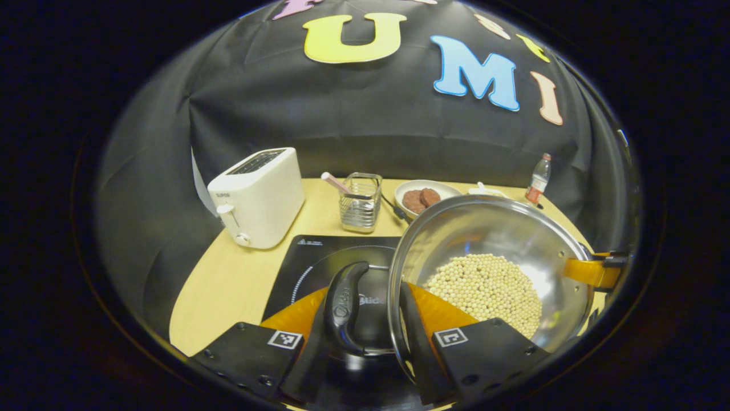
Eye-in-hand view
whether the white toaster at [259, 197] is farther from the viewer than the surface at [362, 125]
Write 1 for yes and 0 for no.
0

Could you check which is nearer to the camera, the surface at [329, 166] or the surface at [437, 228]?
the surface at [437, 228]

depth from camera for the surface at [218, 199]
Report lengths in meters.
0.229 m

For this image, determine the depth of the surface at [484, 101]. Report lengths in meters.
0.363 m

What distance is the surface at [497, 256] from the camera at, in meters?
0.205 m

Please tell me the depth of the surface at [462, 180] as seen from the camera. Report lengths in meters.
0.543 m

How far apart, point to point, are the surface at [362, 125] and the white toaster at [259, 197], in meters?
0.338 m

